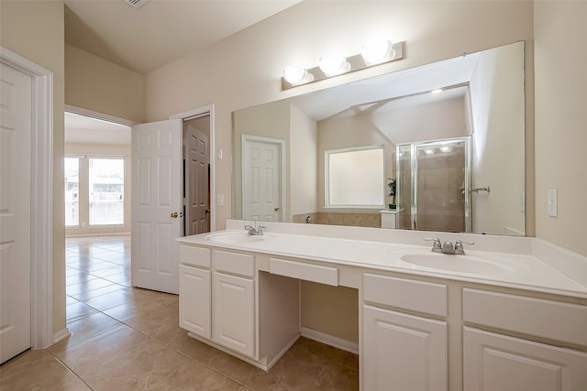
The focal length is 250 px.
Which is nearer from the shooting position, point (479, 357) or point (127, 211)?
point (479, 357)

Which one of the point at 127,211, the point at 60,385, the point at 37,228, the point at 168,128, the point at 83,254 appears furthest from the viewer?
the point at 127,211

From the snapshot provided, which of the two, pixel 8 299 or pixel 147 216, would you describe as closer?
pixel 8 299

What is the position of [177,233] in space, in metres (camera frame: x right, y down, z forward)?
(-1.30, 0.42, 2.77)

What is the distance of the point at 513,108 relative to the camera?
1312mm

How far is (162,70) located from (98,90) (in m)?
0.71

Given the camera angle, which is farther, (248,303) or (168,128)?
(168,128)

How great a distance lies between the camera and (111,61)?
2.81 m

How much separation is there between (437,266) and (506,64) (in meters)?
1.14

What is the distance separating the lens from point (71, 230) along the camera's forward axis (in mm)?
6516

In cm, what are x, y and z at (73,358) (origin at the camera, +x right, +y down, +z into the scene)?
(-150, 111, 168)

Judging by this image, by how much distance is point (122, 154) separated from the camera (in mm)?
6859

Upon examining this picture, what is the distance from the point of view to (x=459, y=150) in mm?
1438

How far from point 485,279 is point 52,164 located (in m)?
2.76

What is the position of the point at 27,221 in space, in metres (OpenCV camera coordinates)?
(-1.89, 0.18, 1.75)

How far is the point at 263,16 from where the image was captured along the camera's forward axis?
83.7 inches

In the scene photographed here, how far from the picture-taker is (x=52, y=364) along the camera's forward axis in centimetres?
162

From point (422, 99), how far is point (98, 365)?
2684mm

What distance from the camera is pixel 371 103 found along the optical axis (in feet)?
5.53

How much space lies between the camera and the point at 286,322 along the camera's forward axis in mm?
1812

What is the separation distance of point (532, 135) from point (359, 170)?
91 cm

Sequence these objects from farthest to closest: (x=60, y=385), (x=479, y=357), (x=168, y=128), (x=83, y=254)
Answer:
1. (x=83, y=254)
2. (x=168, y=128)
3. (x=60, y=385)
4. (x=479, y=357)

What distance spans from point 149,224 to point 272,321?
2.09 meters
